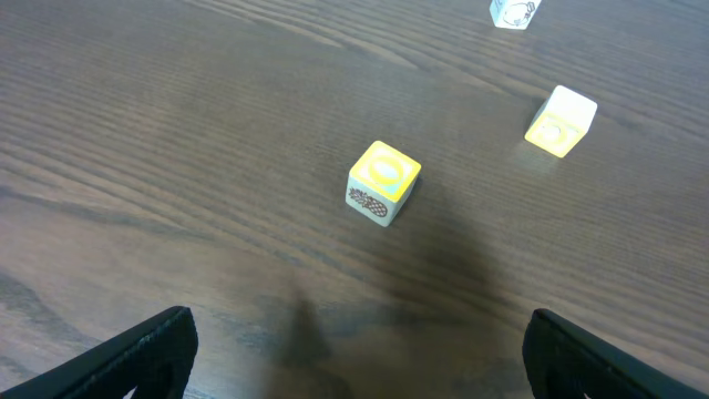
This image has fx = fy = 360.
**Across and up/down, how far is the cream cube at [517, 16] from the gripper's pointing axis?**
14.1cm right and 7.9cm up

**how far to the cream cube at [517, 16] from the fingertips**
32.5cm

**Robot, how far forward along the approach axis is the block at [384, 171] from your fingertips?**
10.8cm

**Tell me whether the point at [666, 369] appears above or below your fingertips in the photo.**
below

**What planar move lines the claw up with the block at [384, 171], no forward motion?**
1.5cm right and 0.2cm up

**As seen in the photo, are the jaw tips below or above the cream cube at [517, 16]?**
below

